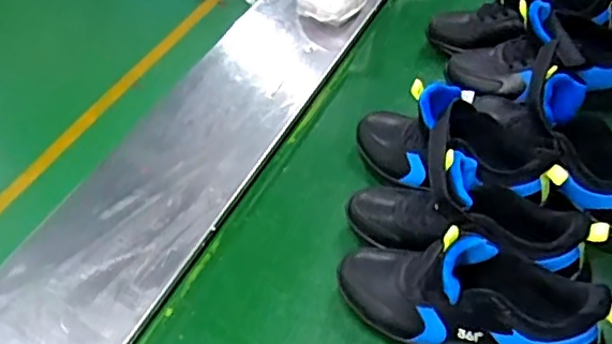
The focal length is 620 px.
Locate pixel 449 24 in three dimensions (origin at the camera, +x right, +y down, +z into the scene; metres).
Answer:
(0.249, -0.257, 1.075)

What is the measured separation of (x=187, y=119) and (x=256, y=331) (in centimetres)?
42.8

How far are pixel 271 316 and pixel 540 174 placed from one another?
377 mm

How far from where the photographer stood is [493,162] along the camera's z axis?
780mm

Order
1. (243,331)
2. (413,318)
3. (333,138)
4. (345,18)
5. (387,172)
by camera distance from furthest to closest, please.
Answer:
(345,18) → (333,138) → (387,172) → (243,331) → (413,318)

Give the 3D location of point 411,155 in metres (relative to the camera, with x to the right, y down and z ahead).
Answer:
(0.146, -0.023, 0.868)

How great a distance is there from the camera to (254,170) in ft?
3.02

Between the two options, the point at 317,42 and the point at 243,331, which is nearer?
the point at 243,331

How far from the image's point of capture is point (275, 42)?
126.2cm

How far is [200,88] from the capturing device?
44.08 inches

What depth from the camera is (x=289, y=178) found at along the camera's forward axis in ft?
3.13

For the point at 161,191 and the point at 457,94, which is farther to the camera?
the point at 161,191

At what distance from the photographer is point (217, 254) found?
866mm

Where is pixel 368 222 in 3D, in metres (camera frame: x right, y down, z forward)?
(0.081, 0.066, 0.816)

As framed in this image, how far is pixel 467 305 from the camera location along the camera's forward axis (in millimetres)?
646

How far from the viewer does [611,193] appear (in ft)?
2.41

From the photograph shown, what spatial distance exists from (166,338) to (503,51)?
0.67m

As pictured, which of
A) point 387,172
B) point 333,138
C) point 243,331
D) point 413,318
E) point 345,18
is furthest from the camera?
point 345,18

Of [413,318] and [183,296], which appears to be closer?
[413,318]

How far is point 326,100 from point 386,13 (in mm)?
329

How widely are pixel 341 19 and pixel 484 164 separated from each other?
19.93 inches

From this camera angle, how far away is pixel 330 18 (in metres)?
1.17

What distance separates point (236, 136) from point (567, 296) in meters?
0.55
